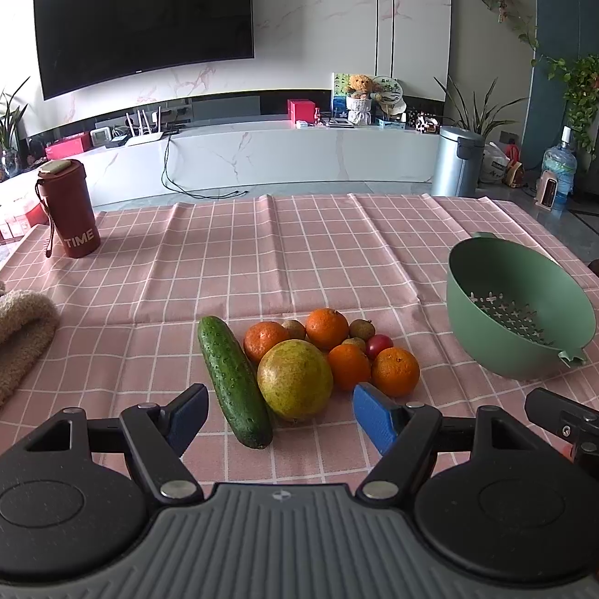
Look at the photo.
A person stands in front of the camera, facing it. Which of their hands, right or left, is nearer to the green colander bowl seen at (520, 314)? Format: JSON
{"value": "left"}
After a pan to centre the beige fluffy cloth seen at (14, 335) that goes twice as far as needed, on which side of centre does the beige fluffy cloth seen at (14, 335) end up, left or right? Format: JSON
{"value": "right"}
